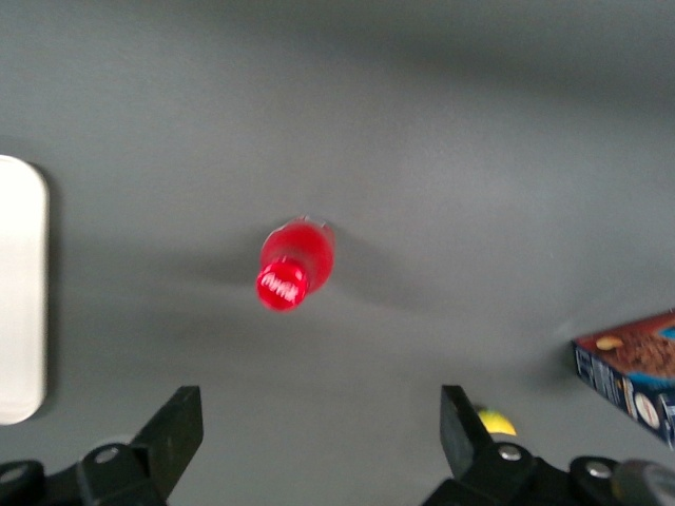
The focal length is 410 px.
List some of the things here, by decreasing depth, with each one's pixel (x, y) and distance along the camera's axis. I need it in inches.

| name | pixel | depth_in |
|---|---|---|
| white rectangular object | [23, 193] | 15.0 |
| snack box | [632, 365] | 13.8 |
| red bottle | [297, 257] | 9.4 |

